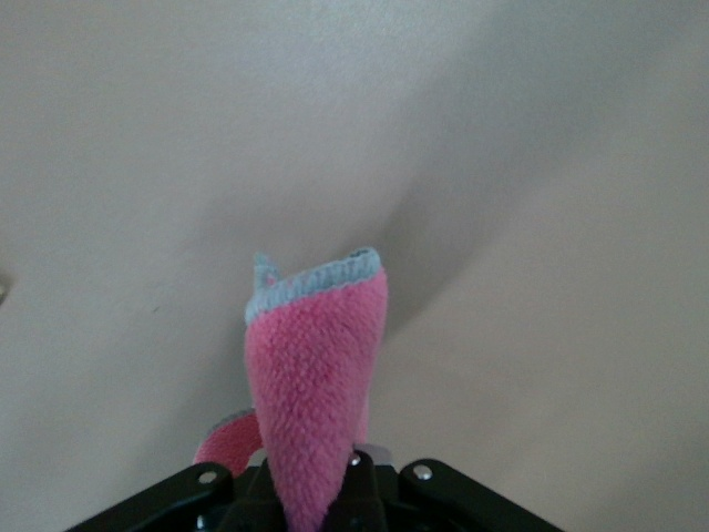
1. Is the separation between the spot at (315, 376) and the camera under 8 inches?
yes
2. From this vantage point, how far off is the spot at (608, 188)? Roughly is fine. Say it as you would aloud.
ten inches
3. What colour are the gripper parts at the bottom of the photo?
Black, with silver screws
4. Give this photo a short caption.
Robot gripper holding fuzzy pink fabric
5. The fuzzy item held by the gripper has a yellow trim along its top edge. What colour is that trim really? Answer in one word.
Blue
